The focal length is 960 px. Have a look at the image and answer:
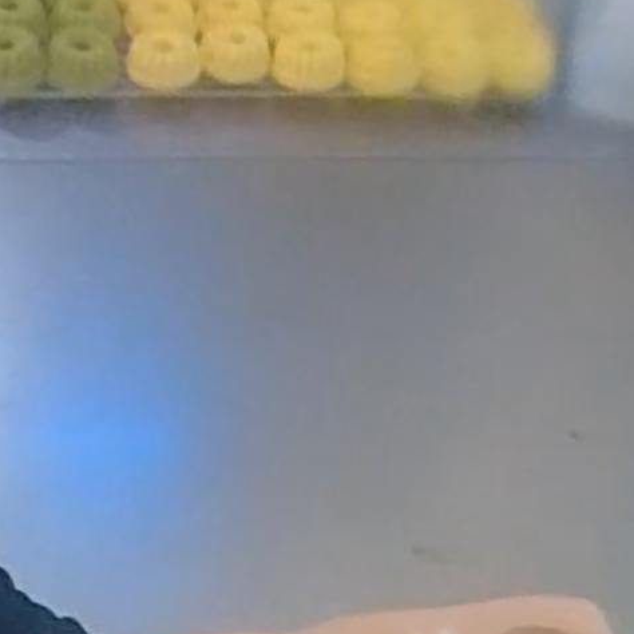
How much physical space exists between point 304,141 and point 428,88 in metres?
0.132

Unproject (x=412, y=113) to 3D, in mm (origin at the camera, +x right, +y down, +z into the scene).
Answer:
(79, -171, 807)

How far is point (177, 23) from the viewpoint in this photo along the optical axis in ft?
2.562

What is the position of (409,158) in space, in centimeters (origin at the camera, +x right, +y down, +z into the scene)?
(7.6, -13.1, 79.7)

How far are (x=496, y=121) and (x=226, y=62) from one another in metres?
0.227

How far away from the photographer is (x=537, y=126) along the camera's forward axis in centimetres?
79.7

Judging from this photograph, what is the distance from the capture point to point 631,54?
2.964 ft

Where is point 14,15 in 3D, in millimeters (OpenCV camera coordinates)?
(-246, -246, 755)

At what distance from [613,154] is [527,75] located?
0.334 ft

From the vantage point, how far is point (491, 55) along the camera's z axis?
2.690ft

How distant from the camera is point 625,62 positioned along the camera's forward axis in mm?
910

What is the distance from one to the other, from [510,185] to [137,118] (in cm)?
31.0

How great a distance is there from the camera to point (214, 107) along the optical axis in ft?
2.604

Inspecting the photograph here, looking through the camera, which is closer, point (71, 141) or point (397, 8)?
point (71, 141)

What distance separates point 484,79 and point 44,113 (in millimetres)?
373

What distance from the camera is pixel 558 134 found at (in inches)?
31.19

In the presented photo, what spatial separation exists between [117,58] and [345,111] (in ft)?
0.641

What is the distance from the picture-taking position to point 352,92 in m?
0.816

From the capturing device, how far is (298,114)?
80.1 centimetres
